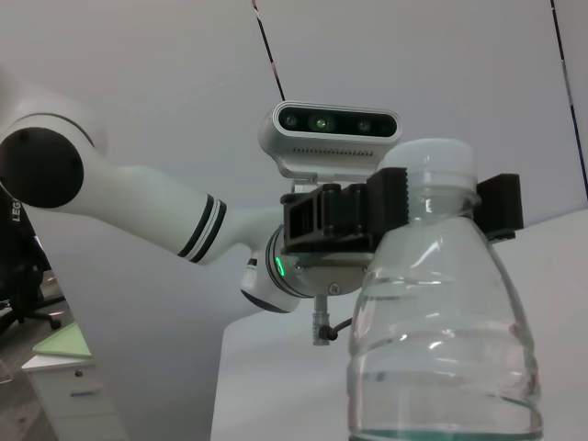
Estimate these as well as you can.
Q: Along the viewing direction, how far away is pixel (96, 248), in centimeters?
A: approx. 82.0 centimeters
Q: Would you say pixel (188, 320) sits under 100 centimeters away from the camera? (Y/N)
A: Y
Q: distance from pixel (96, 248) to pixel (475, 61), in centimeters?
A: approx. 60.9 centimeters
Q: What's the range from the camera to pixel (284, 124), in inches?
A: approx. 13.7 inches
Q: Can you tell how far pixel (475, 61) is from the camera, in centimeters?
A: approx. 79.8 centimeters
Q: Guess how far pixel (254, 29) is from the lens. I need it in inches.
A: approx. 30.4 inches
